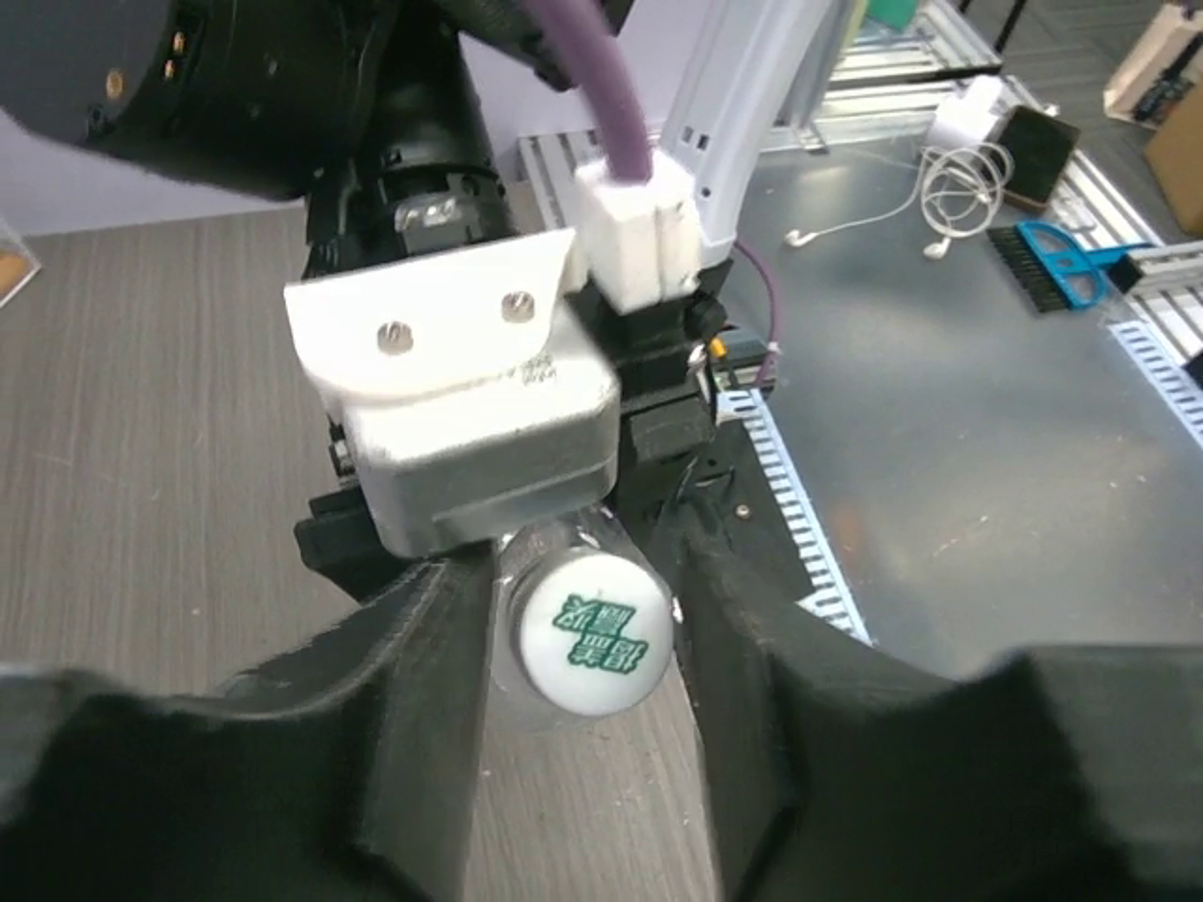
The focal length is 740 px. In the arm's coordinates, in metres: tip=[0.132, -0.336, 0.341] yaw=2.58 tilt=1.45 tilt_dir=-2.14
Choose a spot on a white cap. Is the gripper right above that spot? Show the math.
White cap: pixel (594, 628)
Spot straight below the gripper: (586, 545)
Error right in the picture ≈ 0.001 m
Error up in the picture ≈ -0.021 m
Picture right, in the arm's axes = (cos(yaw), sin(yaw)) = (cos(2.58), sin(2.58)) = (-0.846, 0.533)
Picture up, in the arm's axes = (-sin(yaw), cos(yaw)) = (-0.533, -0.846)
Move = error right · picture right + error up · picture up = 0.001 · (-0.846, 0.533) + (-0.021) · (-0.533, -0.846) = (0.010, 0.018) m
Goal = tip + move = (0.132, -0.336) + (0.010, 0.018) = (0.142, -0.318) m
Length of the move = √(0.010² + 0.018²) = 0.021 m
Lined up (within 0.02 m)? 0.021 ≥ 0.02, so no
